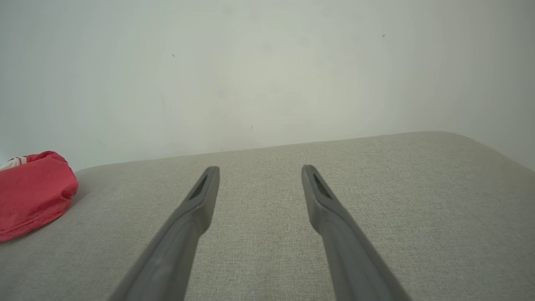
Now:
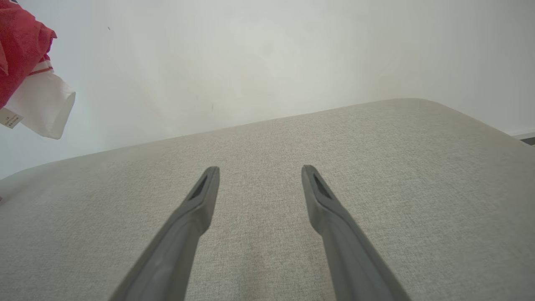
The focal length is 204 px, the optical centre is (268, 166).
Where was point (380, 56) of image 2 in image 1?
[415, 90]
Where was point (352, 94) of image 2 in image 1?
[385, 123]
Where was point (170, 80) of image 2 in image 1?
[219, 102]
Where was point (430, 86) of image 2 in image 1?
[464, 120]
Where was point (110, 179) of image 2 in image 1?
[173, 185]
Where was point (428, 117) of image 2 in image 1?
[460, 153]
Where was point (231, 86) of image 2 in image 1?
[272, 110]
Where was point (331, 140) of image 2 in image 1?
[367, 168]
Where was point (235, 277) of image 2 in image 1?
[289, 275]
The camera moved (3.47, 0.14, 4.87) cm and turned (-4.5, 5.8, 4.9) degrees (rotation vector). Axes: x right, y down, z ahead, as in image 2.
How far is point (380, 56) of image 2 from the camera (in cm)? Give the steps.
Same point in image 1: (415, 90)
Lens distortion: small
With the camera's turn undone = (415, 90) rotated by (4.5, -5.8, -4.9) degrees = (383, 65)
Disparity in y = 65 - 56 = 9 px, too small to triangulate
Depth ≈ 53.5 cm
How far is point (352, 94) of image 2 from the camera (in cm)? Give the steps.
Same point in image 1: (385, 123)
Lens distortion: small
With the camera's turn undone = (385, 123) rotated by (4.5, -5.8, -4.9) degrees = (357, 100)
Disparity in y = 100 - 94 = 6 px, too small to triangulate
Depth ≈ 58.7 cm
